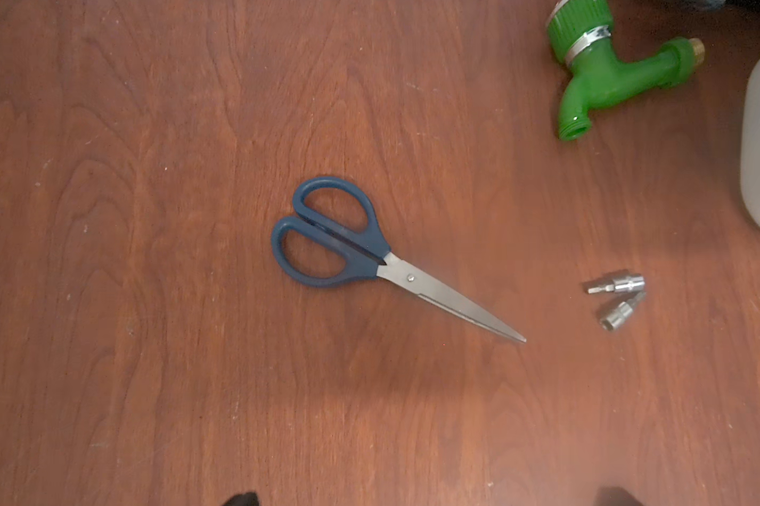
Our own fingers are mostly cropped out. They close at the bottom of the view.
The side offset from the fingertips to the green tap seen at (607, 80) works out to 11.5 cm right.
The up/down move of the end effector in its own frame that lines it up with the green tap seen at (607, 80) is 10.2 cm up.
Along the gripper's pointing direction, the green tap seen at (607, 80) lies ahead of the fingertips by 20.7 cm.
